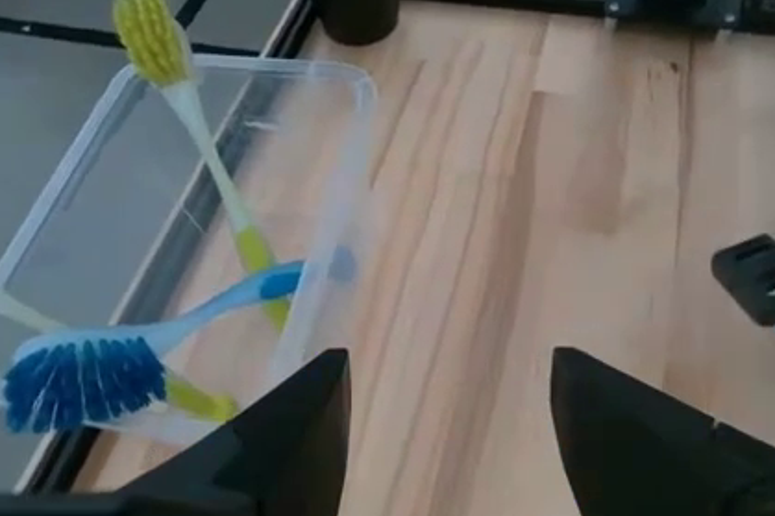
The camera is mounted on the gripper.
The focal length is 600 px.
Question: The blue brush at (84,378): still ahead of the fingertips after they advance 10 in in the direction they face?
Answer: no

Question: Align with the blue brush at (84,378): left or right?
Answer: left

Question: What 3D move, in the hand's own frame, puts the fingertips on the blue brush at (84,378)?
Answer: 6.1 in left / 3.2 in down / 5.6 in forward

